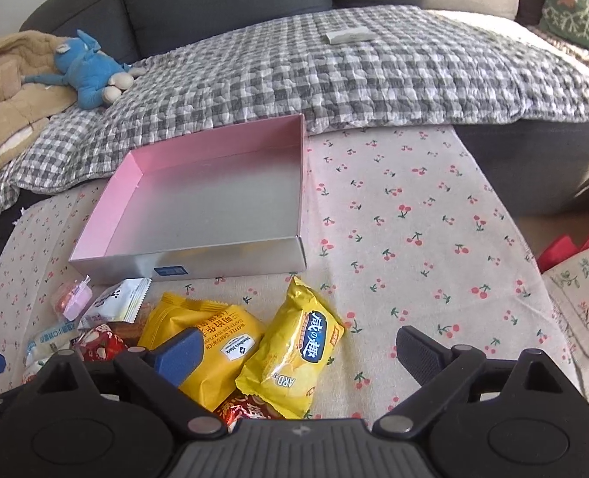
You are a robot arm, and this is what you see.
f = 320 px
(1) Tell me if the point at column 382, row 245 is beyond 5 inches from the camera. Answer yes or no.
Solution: Yes.
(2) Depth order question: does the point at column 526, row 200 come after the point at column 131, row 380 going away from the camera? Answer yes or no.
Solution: Yes.
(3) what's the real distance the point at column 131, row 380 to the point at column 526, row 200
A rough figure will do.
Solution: 28 inches.
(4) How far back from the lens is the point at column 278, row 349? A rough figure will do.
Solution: 7 inches.
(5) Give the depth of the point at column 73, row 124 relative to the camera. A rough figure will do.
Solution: 23 inches.
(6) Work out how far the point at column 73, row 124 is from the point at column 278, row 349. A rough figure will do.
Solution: 28 inches.
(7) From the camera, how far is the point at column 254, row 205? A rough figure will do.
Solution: 14 inches.
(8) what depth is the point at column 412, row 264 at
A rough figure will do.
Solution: 10 inches.
